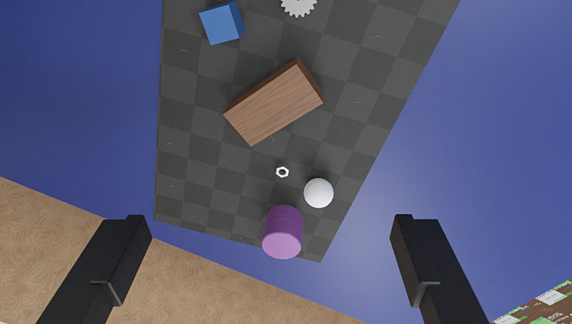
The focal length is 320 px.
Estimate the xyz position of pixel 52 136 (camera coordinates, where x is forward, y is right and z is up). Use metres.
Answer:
(0.453, -0.328, 0.036)

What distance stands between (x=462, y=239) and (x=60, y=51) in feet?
1.969

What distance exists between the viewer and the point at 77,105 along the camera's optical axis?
42.1 cm

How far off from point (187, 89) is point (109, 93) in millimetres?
104

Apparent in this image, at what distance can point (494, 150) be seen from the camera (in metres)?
0.402

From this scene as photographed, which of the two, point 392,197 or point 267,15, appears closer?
point 267,15

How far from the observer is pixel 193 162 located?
453mm

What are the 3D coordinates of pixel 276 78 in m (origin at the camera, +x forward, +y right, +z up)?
(0.344, -0.010, 0.089)

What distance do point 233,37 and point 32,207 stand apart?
629 mm

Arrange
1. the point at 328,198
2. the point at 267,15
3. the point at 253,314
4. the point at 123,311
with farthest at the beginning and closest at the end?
the point at 253,314, the point at 123,311, the point at 328,198, the point at 267,15

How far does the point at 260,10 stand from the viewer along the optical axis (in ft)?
1.092

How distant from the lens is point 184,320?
25.71 inches

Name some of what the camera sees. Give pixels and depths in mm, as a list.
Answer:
- nut [282,173]: 444 mm
- cylinder [282,232]: 435 mm
- ball [318,192]: 417 mm
- block [274,102]: 361 mm
- cube [222,22]: 314 mm

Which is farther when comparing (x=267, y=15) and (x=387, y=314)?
(x=387, y=314)

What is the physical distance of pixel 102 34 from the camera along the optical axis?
36.6cm

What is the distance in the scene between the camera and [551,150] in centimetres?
39.4

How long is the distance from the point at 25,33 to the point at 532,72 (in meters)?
0.568

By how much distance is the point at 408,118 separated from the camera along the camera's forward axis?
38.8 cm
